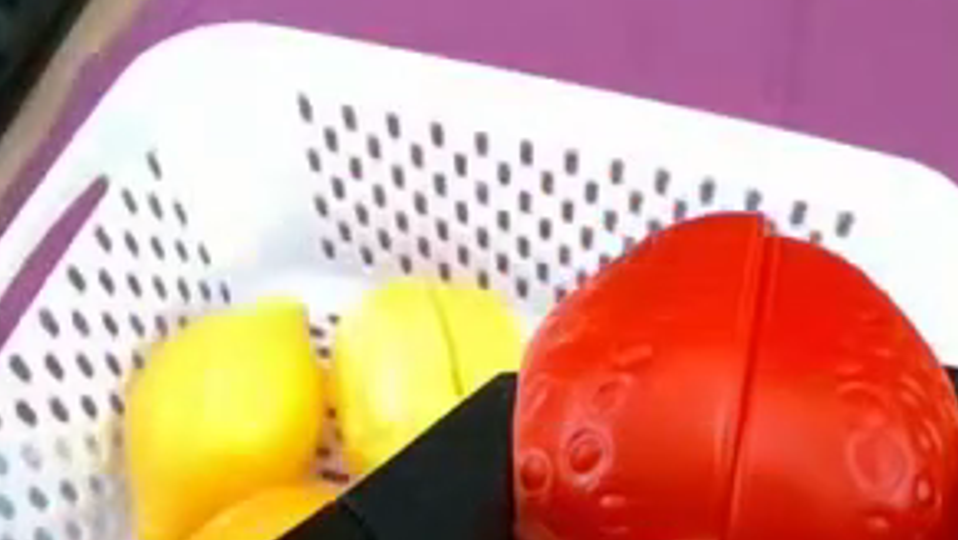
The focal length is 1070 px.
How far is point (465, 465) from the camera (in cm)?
8.1
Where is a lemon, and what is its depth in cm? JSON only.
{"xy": [225, 390], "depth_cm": 22.8}
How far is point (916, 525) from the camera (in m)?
0.08
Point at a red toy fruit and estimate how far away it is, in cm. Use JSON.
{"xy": [745, 482], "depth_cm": 7.6}
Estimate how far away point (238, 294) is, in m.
0.27
